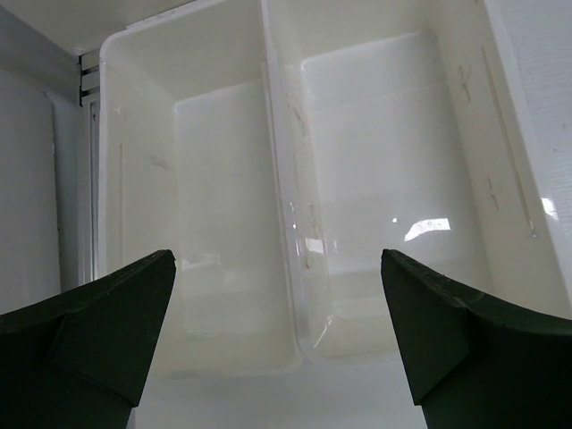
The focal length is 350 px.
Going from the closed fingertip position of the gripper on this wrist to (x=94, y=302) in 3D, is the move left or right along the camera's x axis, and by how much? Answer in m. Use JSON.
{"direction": "left", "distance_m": 0.045}

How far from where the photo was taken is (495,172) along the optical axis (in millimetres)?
225

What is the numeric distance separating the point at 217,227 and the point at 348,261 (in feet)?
0.404

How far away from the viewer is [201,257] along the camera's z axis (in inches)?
12.67

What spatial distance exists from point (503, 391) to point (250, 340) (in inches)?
9.53

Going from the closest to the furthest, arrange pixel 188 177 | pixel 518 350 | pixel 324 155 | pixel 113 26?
pixel 518 350, pixel 324 155, pixel 188 177, pixel 113 26

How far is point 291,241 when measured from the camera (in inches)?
8.19

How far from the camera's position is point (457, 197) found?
0.272 meters

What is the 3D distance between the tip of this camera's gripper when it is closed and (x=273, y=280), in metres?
0.155

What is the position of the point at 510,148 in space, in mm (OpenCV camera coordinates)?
(127, -41, 199)

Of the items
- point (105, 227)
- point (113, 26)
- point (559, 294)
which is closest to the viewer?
point (559, 294)

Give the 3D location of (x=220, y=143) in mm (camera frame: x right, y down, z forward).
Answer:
(-66, -74, 339)

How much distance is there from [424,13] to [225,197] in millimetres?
233

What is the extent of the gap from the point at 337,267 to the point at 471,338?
8.32 inches

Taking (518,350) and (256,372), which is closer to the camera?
(518,350)

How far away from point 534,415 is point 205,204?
11.83 inches

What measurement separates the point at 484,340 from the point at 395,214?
0.716 feet

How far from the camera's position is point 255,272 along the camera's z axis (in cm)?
30.6

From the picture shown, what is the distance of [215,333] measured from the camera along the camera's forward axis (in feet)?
0.997

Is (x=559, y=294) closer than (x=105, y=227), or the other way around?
(x=559, y=294)

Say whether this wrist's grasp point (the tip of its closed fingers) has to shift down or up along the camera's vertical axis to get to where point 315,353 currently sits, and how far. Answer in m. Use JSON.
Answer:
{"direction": "down", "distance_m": 0.057}

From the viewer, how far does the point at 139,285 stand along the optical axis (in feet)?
0.388

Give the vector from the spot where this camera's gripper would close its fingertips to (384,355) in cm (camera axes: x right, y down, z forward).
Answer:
(5.7, 5.6, 3.7)

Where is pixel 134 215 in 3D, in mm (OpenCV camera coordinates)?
(-125, -3, 282)

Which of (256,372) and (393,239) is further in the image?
(393,239)

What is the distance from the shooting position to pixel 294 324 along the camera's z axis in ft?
0.650

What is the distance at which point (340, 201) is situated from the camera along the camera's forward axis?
295mm
